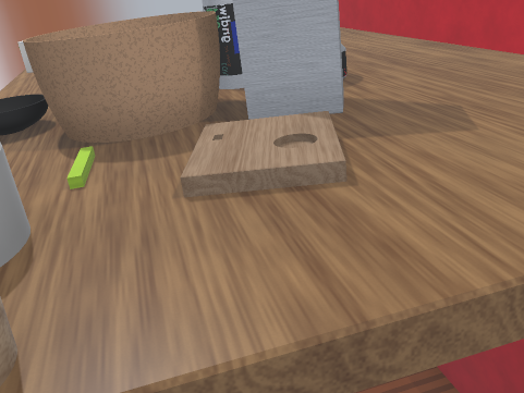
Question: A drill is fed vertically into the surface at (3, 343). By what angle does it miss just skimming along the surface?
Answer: approx. 2°

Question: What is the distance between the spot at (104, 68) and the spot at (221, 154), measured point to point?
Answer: approx. 13.5 cm

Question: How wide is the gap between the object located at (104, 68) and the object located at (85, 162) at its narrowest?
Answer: approx. 2.9 cm

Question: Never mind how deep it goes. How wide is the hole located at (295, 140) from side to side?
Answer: approx. 2.8 cm

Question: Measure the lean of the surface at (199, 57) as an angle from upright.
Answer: approx. 5°

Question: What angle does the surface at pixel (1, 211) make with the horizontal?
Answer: approx. 90°

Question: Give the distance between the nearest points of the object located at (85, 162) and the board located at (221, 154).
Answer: approx. 7.3 cm

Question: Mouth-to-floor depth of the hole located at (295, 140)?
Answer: approx. 0.5 cm

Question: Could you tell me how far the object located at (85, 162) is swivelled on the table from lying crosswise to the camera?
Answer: approx. 79°

